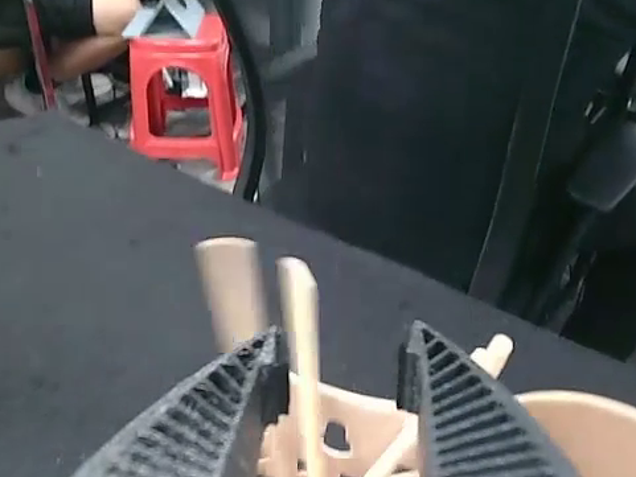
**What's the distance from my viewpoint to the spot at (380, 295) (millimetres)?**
From the lens, the spot at (380, 295) is about 410 mm away.

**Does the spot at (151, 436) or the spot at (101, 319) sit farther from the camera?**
Of the spot at (151, 436) and the spot at (101, 319), the one farther from the camera is the spot at (101, 319).

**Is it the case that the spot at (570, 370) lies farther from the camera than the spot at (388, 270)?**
no

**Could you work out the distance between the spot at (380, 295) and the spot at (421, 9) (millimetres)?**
Taking depth into account, the spot at (380, 295) and the spot at (421, 9) are 307 mm apart.

